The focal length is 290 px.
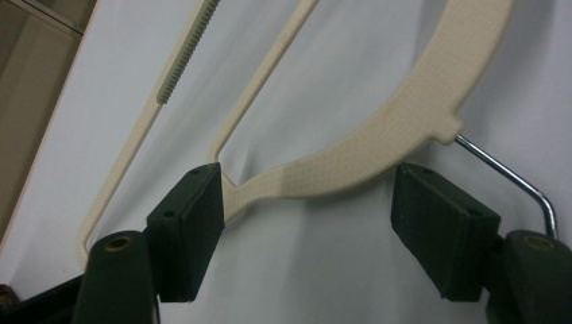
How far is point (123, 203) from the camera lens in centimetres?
21.0

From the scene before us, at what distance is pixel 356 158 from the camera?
0.101m

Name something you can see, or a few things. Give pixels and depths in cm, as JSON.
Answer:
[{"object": "metal hook", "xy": [513, 180], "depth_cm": 9.0}]

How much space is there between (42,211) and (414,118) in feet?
1.151

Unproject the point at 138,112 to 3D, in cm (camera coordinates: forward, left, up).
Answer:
(23.5, 11.9, 4.0)

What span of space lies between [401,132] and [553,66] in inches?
2.23

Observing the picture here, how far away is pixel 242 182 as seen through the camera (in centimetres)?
15.2

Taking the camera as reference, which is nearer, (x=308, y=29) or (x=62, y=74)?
(x=308, y=29)

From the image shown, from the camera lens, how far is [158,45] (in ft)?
0.818

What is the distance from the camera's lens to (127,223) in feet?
0.656

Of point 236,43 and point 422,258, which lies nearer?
point 422,258

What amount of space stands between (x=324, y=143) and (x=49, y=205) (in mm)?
296

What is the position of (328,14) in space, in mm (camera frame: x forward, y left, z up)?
(153, -22, 78)

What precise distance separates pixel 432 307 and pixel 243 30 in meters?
0.180

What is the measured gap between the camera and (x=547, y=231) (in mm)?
83

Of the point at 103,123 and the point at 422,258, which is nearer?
the point at 422,258

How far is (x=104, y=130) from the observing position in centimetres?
26.2

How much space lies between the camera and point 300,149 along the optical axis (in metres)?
0.139
